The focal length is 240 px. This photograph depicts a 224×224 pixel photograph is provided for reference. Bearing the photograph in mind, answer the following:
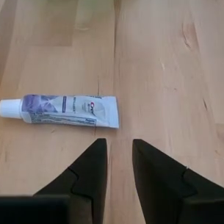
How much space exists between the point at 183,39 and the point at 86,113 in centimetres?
14.5

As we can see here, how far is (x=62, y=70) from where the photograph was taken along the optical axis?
0.782 feet

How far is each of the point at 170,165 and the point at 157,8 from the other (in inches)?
10.15

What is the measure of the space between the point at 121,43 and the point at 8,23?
0.439ft

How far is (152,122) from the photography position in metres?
0.21

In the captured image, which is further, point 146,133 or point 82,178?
point 146,133

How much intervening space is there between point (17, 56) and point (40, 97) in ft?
0.25

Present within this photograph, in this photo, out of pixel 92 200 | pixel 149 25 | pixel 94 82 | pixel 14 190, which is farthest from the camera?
pixel 149 25

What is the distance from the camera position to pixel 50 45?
25.4 centimetres

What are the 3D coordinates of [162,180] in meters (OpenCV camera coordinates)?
(0.014, 0.019, 0.069)

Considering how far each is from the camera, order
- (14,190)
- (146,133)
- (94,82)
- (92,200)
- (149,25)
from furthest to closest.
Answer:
(149,25) > (94,82) > (146,133) > (14,190) > (92,200)

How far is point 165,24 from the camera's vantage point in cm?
27.7

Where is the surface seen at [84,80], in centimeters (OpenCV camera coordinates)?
(-2.8, -3.1, 23.3)

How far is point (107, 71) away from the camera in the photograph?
0.24m

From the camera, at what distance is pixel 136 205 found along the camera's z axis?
18.1 cm

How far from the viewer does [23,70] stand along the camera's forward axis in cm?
23.6

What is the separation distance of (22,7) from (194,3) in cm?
21.2

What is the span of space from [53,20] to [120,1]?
0.09m

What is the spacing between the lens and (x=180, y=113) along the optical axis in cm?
22.1

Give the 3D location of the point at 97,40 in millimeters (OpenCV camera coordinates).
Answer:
(-17, -78, 260)

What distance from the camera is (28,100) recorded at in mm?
194

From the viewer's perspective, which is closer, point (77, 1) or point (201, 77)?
point (201, 77)
